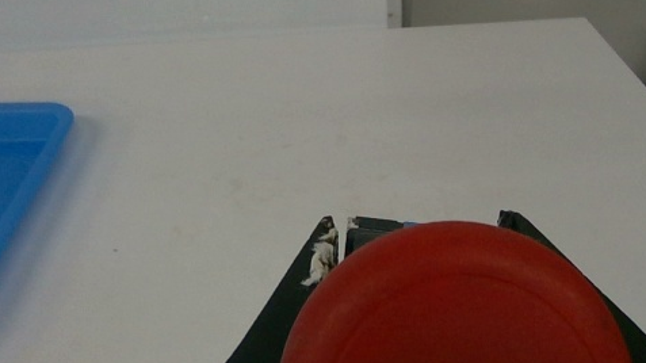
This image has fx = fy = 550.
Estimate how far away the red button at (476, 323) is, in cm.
6.8
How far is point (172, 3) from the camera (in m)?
0.66
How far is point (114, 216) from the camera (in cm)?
45.2
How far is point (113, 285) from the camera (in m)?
0.40
